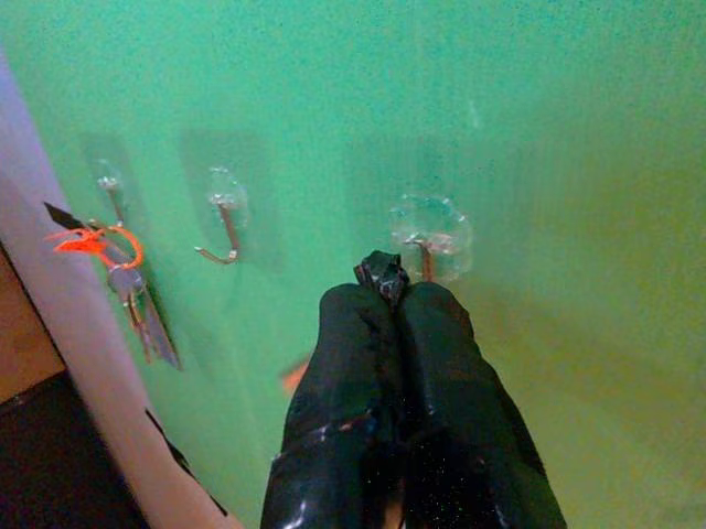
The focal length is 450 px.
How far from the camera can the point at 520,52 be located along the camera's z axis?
0.278 feet

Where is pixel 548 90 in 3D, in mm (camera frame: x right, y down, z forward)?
(37, -32, 84)

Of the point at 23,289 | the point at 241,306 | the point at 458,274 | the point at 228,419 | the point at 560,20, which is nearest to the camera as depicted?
the point at 560,20

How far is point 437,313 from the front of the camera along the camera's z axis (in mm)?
92

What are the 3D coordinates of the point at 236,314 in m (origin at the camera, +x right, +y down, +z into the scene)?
(-0.054, 0.027, 0.212)

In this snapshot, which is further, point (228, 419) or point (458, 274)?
point (228, 419)

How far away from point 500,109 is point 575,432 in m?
0.08

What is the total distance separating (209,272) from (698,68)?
0.19 metres

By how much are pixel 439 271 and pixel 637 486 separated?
71mm

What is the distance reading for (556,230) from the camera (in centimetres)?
9.4

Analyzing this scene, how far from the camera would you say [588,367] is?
4.07 inches

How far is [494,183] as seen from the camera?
3.91 inches

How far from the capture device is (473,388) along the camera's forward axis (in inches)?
2.71

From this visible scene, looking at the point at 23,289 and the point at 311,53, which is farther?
the point at 23,289

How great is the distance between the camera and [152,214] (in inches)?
8.88

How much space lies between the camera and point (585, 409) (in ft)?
0.36

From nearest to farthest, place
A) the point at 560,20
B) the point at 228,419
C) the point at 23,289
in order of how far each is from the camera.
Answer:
1. the point at 560,20
2. the point at 228,419
3. the point at 23,289

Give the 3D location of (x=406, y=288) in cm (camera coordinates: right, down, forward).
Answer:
(1.3, 0.7, 10.8)

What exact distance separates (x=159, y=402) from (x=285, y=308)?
0.28 metres

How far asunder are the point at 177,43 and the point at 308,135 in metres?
0.07

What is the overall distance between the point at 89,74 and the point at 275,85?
130mm

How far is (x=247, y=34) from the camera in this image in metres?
0.13

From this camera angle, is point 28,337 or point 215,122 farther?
point 28,337
